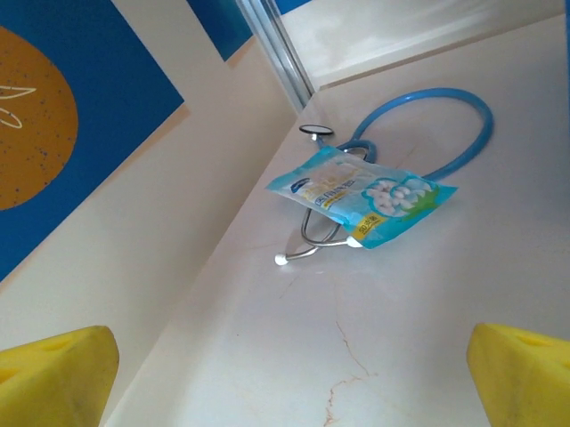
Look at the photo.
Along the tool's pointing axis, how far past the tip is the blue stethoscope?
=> About 0.334 m.
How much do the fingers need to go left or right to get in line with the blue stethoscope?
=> Right: 0.080 m.
